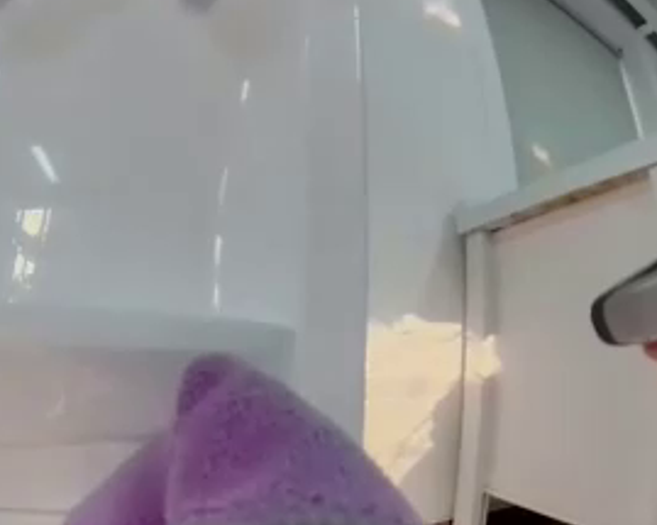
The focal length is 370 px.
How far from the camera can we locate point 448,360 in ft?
2.51

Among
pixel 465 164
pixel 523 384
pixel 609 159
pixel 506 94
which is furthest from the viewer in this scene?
pixel 506 94

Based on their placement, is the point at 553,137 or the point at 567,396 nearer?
the point at 567,396

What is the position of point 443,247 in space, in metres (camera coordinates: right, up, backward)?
(0.255, 0.038, -0.826)

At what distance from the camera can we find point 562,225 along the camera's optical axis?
2.091 feet

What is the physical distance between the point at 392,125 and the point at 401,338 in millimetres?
480

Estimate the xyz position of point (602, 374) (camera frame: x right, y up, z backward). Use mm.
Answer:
(452, -156, -511)

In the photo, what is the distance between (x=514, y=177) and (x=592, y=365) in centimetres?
61.2

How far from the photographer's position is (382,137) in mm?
835

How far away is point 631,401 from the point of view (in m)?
0.45

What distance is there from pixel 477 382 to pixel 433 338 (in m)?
0.14

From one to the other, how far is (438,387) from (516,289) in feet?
0.85

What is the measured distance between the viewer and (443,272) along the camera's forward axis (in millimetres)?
811

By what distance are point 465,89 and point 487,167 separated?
236mm

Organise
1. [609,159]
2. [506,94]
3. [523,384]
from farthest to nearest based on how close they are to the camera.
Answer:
[506,94], [523,384], [609,159]

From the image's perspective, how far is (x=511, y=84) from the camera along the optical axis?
126.9cm

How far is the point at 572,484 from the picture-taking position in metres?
0.48

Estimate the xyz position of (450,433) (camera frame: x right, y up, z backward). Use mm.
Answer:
(275, -361, -723)

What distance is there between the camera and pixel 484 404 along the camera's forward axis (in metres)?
0.70

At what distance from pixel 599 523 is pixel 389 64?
1045 mm

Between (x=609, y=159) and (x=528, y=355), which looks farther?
(x=528, y=355)

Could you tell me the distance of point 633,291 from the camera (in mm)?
128

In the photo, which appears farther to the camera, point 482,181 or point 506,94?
point 506,94
